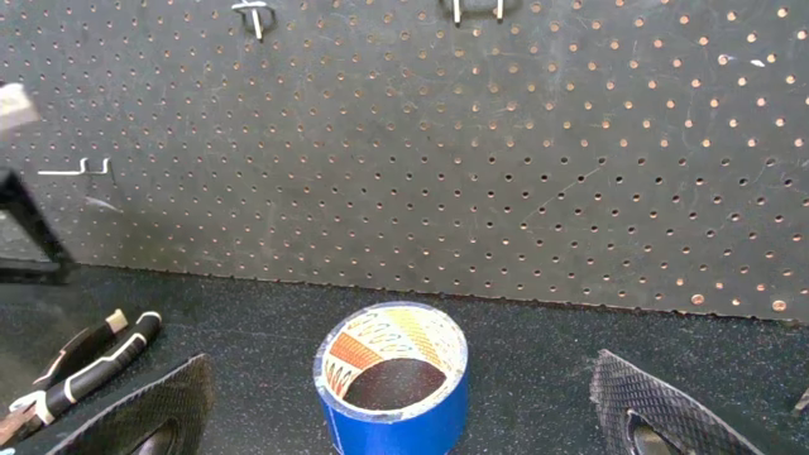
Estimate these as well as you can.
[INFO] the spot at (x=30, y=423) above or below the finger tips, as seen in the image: below
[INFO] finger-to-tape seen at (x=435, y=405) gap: 123 millimeters
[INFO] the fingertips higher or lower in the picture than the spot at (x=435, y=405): higher
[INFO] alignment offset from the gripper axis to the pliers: left by 250 millimeters, then down by 168 millimeters
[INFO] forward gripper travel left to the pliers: 157 millimeters
